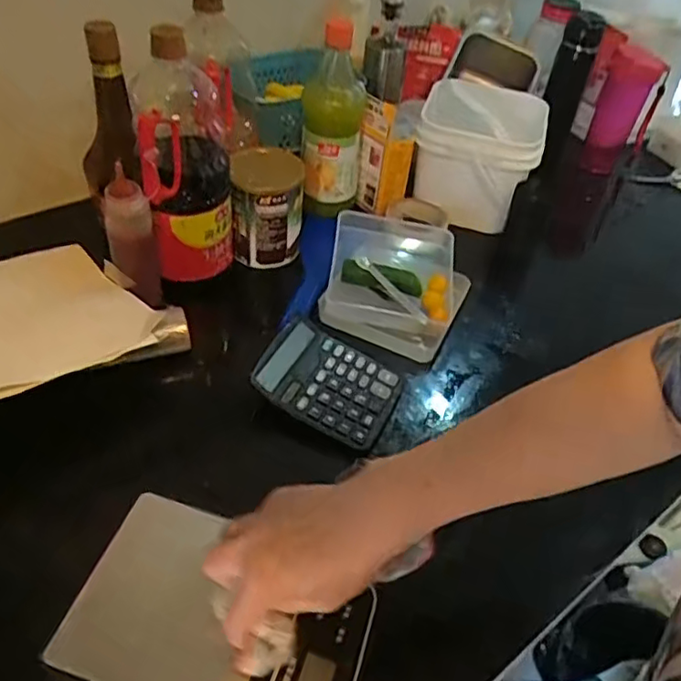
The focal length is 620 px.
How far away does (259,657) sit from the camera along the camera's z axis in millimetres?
408

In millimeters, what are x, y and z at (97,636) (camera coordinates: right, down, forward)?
(-170, 207, 433)

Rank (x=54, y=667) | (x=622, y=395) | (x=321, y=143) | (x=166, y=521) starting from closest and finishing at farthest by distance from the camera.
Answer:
(x=622, y=395)
(x=54, y=667)
(x=166, y=521)
(x=321, y=143)

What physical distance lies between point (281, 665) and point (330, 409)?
27.5 cm

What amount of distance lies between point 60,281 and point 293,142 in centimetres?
38.7

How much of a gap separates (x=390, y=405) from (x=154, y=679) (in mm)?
344

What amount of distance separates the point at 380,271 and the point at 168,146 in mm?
282

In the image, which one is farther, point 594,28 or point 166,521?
point 594,28

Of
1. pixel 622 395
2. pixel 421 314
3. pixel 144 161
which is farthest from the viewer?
pixel 421 314

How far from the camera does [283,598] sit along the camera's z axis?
1.238 ft

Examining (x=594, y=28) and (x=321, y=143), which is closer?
(x=321, y=143)

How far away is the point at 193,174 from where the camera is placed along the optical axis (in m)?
0.686

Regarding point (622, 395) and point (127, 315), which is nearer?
point (622, 395)

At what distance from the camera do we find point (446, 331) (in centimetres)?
74.6

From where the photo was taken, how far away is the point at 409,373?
714 millimetres

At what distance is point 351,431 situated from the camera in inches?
24.86

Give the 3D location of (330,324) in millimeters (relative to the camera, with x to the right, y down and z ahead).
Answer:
(-12, -19, 758)

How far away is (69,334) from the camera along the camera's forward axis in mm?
667

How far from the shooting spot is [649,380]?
373mm

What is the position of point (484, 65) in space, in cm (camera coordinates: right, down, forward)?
(27.4, -52.6, 118.2)

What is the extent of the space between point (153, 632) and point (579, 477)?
1.035ft

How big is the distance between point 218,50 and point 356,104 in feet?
0.624

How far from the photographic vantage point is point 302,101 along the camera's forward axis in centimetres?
84.2
